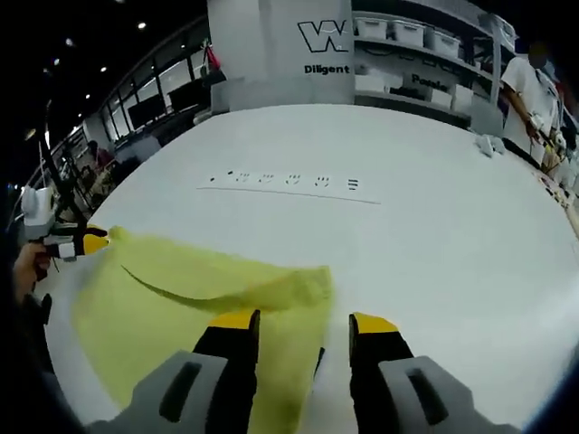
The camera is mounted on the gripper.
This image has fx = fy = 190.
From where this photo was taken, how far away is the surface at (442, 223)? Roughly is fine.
The camera is 0.19 m from the surface at (442, 223).

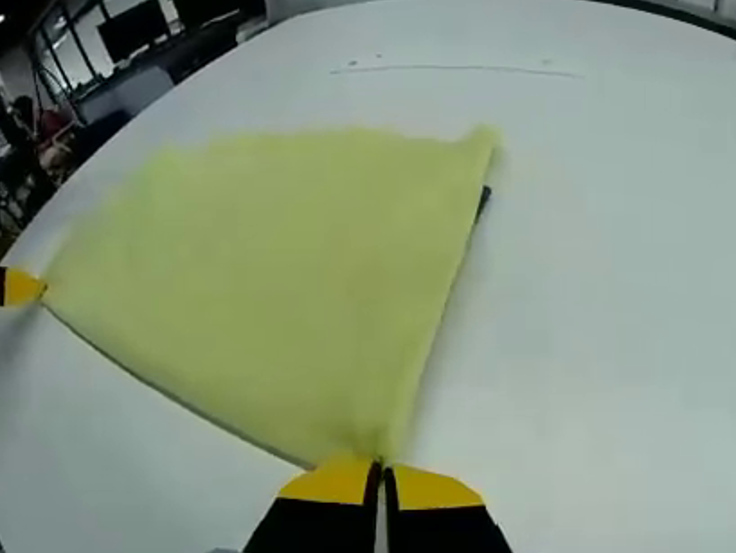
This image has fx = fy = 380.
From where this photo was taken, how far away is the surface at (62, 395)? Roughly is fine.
The camera is 0.18 m from the surface at (62, 395).

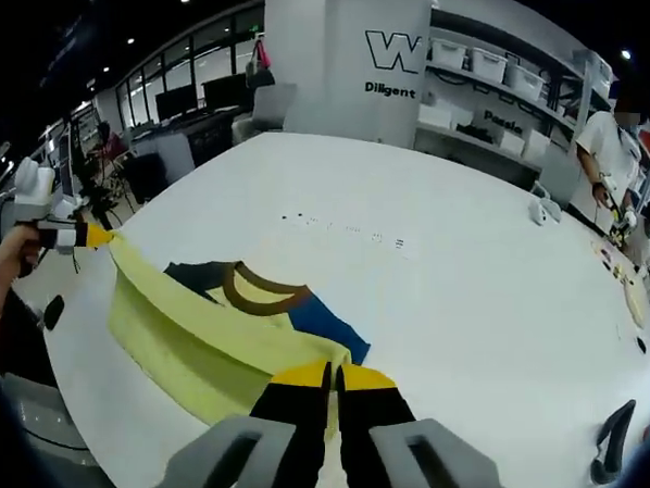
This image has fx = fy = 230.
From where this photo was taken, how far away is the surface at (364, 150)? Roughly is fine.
The camera is 0.78 m from the surface at (364, 150).

